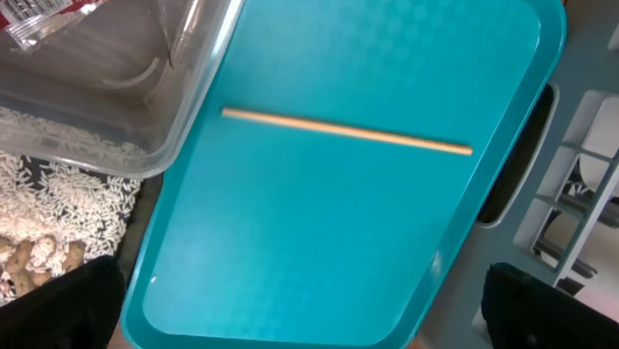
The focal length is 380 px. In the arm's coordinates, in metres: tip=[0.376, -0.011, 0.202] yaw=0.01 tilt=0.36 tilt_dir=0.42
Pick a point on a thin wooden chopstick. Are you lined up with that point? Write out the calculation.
Thin wooden chopstick: at (275, 119)
Where the gripper would land: (213, 104)
Gap right in the image ≈ 0.048 m
Gap up in the image ≈ -0.014 m
Image right, in the arm's axes = (cos(yaw), sin(yaw)) = (cos(0.01), sin(0.01)) = (1.000, 0.010)
Image up, in the arm's axes = (-sin(yaw), cos(yaw)) = (-0.010, 1.000)
Move = gap right × image right + gap up × image up = 0.048 × (1.000, 0.010) + (-0.014) × (-0.010, 1.000) = (0.048, -0.014) m
Target = tip + move = (0.376, -0.011) + (0.048, -0.014) = (0.424, -0.025) m
Length of the move = √(0.048² + (-0.014)²) = 0.050 m
Lined up (within 0.02 m)? 0.050 ≥ 0.02, so no
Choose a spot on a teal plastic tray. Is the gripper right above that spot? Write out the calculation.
Teal plastic tray: at (398, 37)
Where the gripper would land: (213, 104)
Gap right in the image ≈ 0.152 m
Gap up in the image ≈ 0.047 m
Image right, in the arm's axes = (cos(yaw), sin(yaw)) = (cos(0.01), sin(0.01)) = (1.000, 0.010)
Image up, in the arm's axes = (-sin(yaw), cos(yaw)) = (-0.010, 1.000)
Move = gap right × image right + gap up × image up = 0.152 × (1.000, 0.010) + 0.047 × (-0.010, 1.000) = (0.152, 0.049) m
Target = tip + move = (0.376, -0.011) + (0.152, 0.049) = (0.528, 0.038) m
Length of the move = √(0.152² + 0.049²) = 0.160 m
Lined up (within 0.02 m)? 0.160 ≥ 0.02, so no
